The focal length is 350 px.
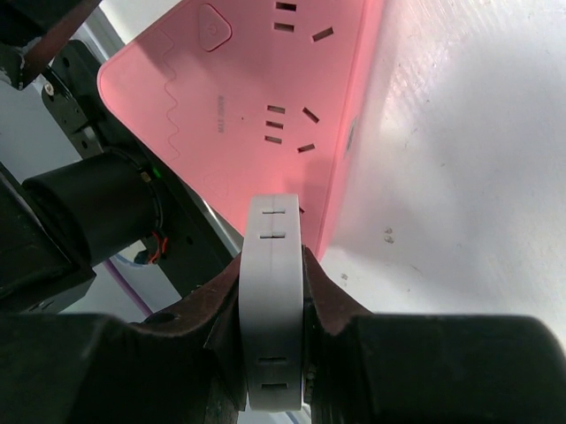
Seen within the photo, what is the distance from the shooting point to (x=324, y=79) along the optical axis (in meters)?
0.12

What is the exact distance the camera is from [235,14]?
0.405 feet

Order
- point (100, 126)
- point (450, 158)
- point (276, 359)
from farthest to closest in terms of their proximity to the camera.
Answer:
point (100, 126) → point (450, 158) → point (276, 359)

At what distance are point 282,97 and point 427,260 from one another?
0.342ft

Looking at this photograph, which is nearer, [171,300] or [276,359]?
[276,359]

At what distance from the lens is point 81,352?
1.37 inches

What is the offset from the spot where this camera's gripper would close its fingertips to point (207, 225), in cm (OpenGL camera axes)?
(-5.1, 0.8, -8.8)

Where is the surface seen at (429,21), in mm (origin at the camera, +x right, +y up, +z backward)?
(51, 69, -127)

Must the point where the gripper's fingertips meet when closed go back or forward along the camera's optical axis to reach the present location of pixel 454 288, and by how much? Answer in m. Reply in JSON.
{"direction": "forward", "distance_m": 0.020}

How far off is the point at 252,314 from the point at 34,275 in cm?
12.1

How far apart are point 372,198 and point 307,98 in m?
0.06

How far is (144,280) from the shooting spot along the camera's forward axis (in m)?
0.32

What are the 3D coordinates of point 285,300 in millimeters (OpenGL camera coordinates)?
(-1, -24, -91)

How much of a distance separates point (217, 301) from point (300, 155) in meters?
0.07

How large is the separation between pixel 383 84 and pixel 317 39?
4.0 cm

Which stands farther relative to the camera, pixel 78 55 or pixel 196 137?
pixel 78 55

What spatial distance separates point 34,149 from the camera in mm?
321

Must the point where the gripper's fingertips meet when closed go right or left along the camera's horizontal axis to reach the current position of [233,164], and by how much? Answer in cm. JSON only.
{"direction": "left", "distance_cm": 1.9}

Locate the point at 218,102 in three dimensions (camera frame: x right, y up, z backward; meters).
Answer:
(-0.029, 0.044, -0.142)

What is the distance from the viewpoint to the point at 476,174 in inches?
5.57

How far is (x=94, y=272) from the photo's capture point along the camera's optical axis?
187mm

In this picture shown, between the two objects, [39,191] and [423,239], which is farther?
[39,191]

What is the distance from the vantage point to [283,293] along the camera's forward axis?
91mm

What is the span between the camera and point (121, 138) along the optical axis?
9.24 inches

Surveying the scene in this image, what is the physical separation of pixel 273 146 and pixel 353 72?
42 mm

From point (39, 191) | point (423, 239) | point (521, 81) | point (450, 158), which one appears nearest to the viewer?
point (521, 81)

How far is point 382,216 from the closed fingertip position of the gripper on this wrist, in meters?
0.06
